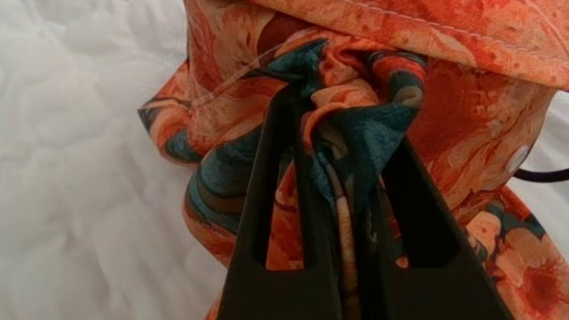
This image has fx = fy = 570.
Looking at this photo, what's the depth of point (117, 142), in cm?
That's 43.5 cm.

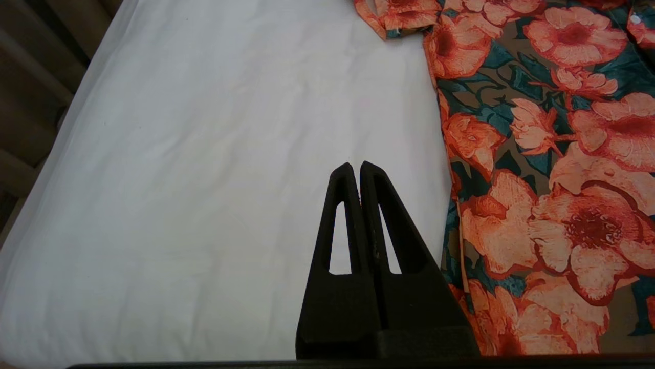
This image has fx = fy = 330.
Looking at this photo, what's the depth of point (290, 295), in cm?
That's 29.1 cm.

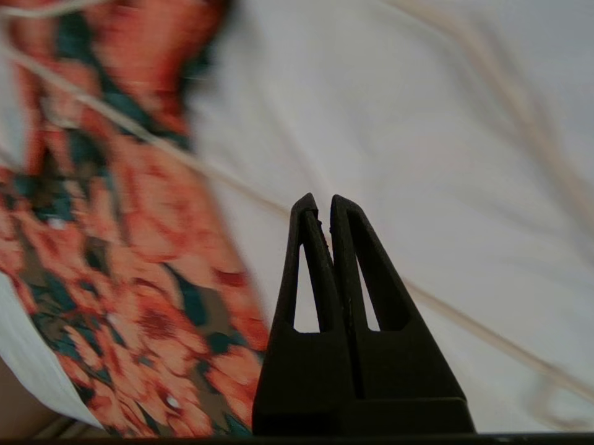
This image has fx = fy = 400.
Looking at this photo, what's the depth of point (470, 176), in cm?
That's 14.8 cm.

